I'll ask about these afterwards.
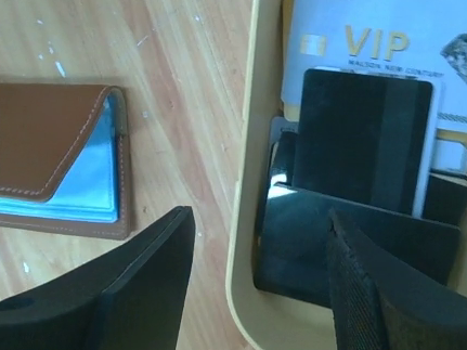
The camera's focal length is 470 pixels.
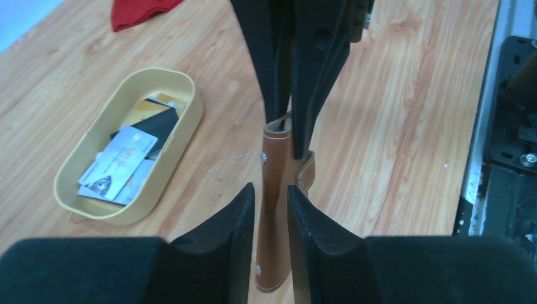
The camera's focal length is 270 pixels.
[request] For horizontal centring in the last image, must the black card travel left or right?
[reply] Right.
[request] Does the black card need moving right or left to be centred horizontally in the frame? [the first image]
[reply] Left.
